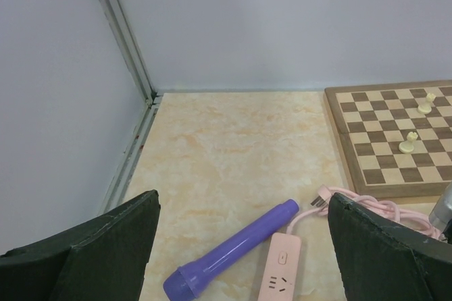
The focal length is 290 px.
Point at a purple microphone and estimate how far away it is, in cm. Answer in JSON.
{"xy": [186, 283], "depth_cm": 38.2}
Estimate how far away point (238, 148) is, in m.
0.59
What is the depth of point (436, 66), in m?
0.63
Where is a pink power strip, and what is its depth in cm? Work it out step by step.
Position in the image: (280, 272)
Endpoints: (263, 277), (295, 283)
Span in the image = sqrt((295 - 263)**2 + (283 - 277)**2) = 33 px
Physical span ~ 4.3 cm
Distance = focal length * physical span / span in the image = 290 * 4.3 / 33 = 37.8 cm
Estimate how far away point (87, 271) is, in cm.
8.3
